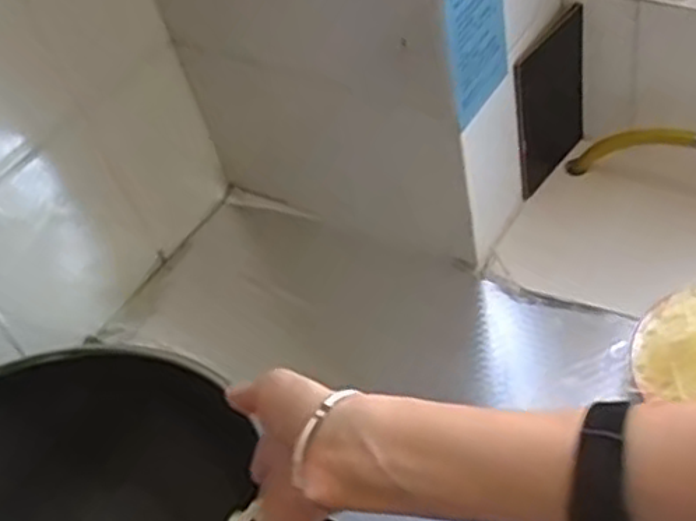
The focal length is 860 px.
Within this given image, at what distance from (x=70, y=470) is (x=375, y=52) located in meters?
0.43

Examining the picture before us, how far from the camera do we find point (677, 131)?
898mm

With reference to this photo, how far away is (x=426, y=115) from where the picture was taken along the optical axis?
831mm

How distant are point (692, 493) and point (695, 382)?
16.75 inches

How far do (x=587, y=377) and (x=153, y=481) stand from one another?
1.304ft

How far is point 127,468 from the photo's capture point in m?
0.74

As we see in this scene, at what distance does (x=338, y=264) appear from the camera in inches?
42.29

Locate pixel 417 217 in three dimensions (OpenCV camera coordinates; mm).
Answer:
(79, -48, 951)

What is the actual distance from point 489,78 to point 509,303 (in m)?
0.24

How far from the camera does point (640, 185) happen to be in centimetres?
98.7

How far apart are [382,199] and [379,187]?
0.02 meters

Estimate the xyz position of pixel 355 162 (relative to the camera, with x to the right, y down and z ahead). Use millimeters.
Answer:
(13, -105, 936)

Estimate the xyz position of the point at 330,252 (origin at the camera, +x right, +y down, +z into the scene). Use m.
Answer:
(-0.014, -0.011, 1.065)

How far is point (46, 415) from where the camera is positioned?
0.76 m

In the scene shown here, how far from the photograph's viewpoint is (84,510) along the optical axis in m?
0.74

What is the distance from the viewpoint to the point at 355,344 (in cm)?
98.3

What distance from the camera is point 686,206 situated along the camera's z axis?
961 millimetres
